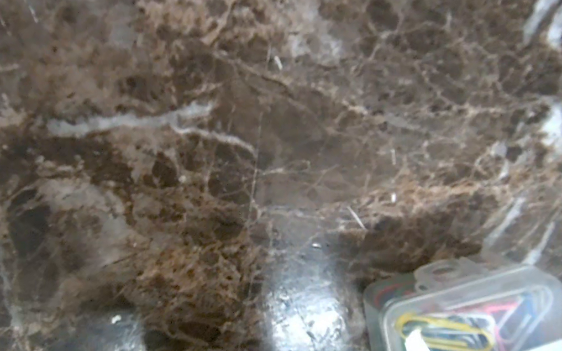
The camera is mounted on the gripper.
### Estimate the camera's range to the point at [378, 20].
~118 millimetres

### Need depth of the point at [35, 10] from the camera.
~91 millimetres

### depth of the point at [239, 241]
~117 millimetres

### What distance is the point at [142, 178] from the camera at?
~106 millimetres

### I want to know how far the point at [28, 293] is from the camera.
~102 millimetres

